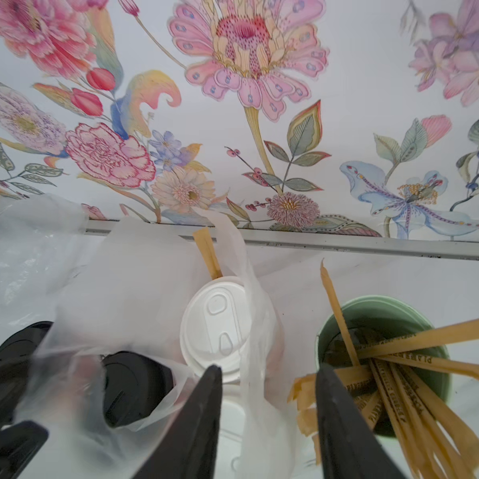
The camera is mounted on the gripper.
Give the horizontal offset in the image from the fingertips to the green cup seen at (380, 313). Right by 10.8 cm
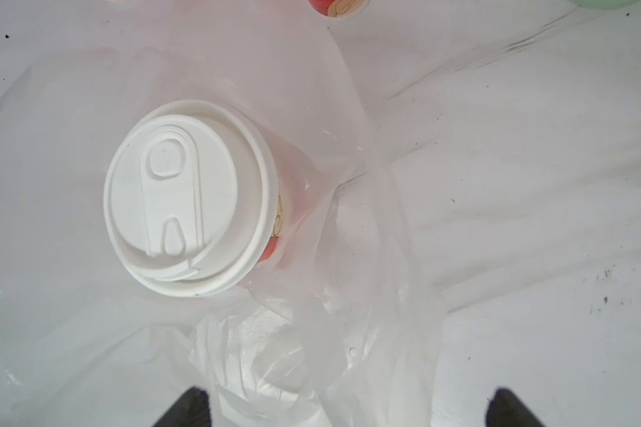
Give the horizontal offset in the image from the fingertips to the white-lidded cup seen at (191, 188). Left by 7.1 cm
